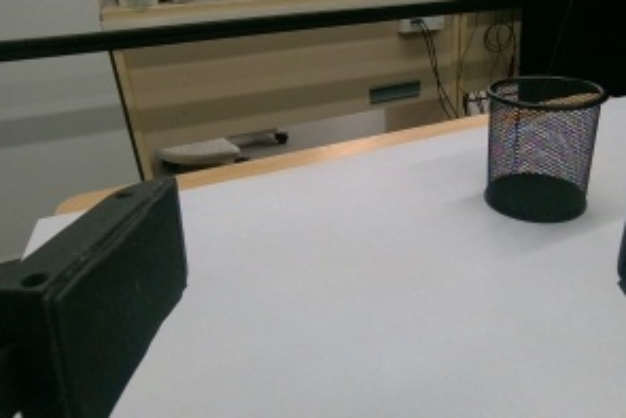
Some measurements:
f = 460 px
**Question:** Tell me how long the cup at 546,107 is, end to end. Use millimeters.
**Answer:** Estimated 124 mm.

